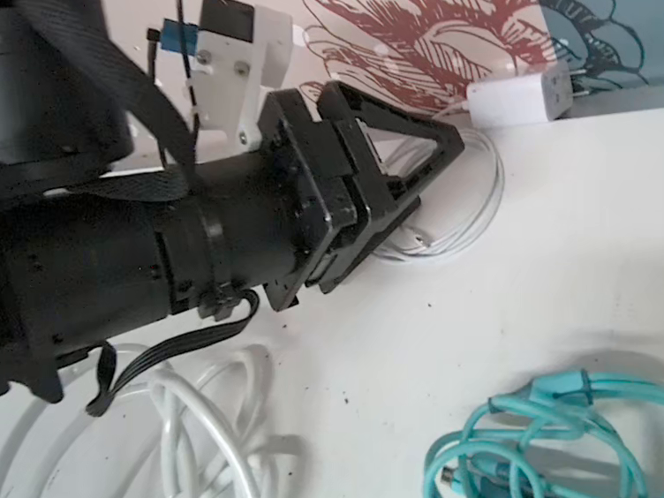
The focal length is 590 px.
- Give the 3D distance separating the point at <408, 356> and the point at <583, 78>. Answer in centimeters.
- About 20.2 cm
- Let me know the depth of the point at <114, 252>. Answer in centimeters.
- About 24.1 cm
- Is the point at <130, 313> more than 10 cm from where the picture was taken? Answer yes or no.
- Yes
